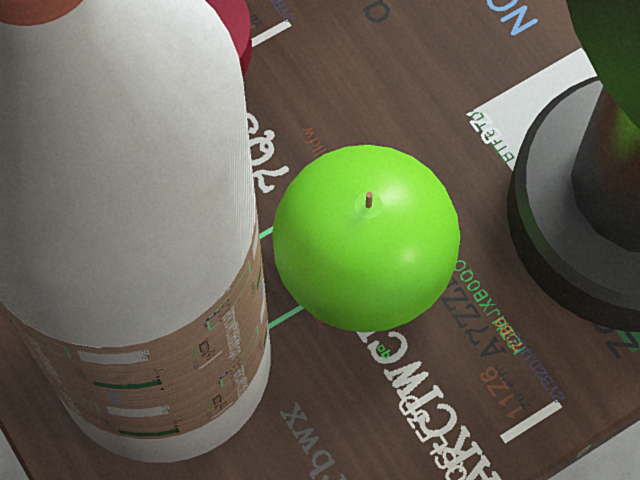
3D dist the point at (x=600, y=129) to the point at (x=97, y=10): 255 millimeters
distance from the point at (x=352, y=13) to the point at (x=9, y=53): 345 millimeters
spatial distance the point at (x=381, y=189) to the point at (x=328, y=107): 98 millimeters
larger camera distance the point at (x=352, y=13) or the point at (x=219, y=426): the point at (x=352, y=13)
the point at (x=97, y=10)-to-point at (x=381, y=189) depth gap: 224 millimeters
